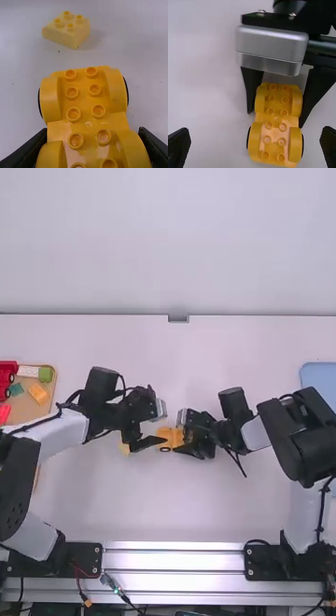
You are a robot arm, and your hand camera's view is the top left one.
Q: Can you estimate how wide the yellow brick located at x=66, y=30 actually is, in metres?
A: 0.04 m
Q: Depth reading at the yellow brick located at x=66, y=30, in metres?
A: 0.14 m
